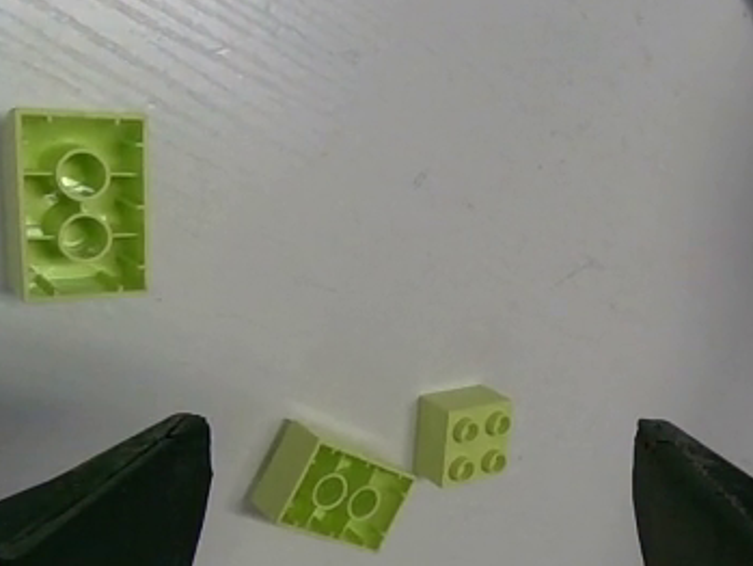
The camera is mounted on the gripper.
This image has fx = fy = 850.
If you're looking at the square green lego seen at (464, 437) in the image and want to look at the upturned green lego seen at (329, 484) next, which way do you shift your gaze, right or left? Left.
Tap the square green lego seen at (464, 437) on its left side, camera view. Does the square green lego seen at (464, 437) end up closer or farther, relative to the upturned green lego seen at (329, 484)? Farther.
